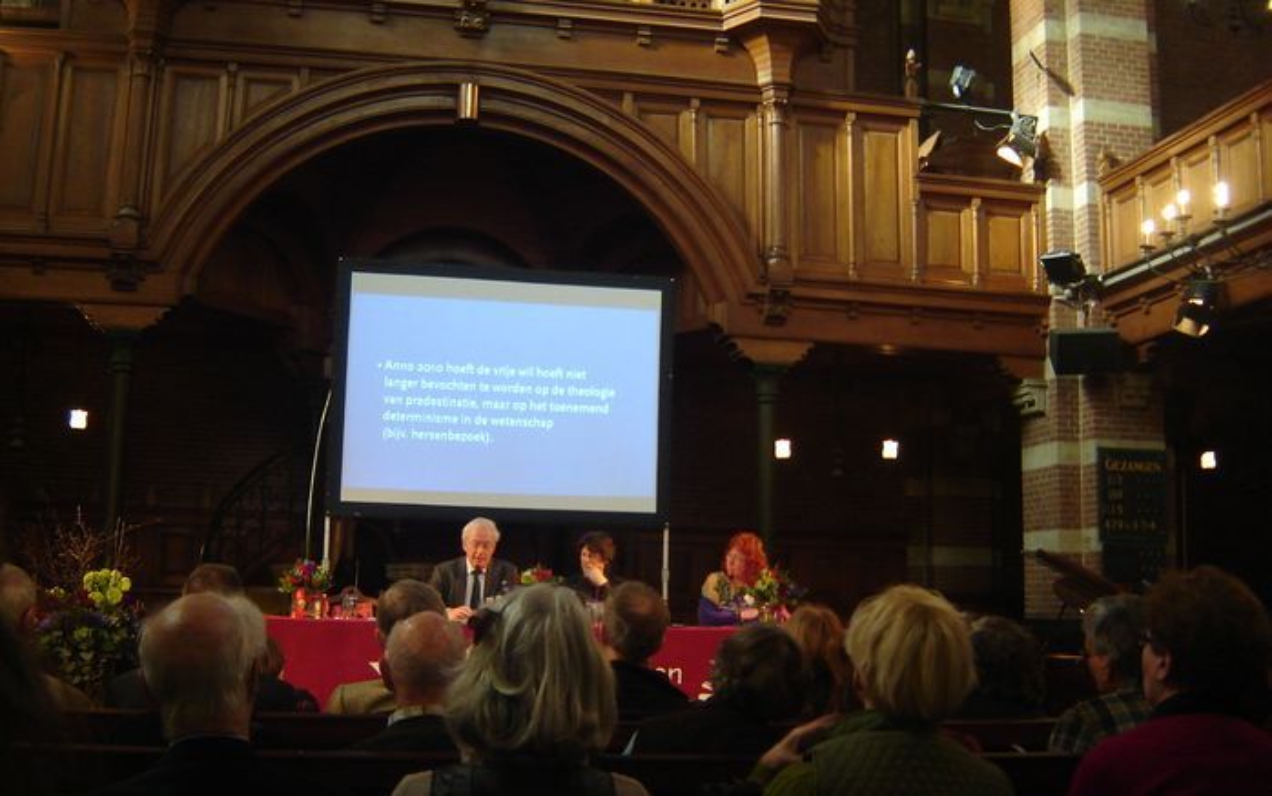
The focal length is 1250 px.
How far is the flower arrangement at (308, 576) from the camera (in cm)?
807.0
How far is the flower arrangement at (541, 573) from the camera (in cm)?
784.4
